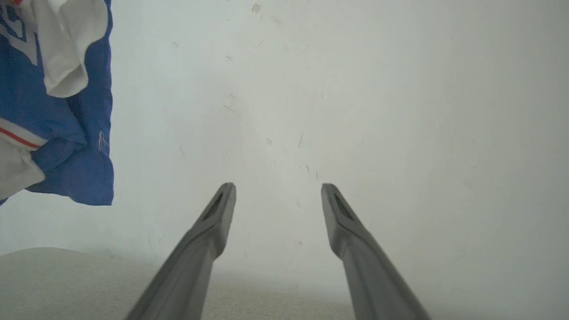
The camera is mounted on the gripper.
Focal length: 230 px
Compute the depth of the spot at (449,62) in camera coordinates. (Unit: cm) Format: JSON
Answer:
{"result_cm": 35.3}
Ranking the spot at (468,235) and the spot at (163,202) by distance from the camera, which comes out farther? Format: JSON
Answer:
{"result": "spot at (163,202)"}
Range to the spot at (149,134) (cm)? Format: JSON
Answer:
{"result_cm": 50.8}
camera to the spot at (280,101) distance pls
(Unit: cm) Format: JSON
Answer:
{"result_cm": 42.0}
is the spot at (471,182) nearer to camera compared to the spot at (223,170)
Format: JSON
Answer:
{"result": true}
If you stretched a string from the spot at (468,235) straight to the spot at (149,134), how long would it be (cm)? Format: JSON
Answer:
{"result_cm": 66.1}
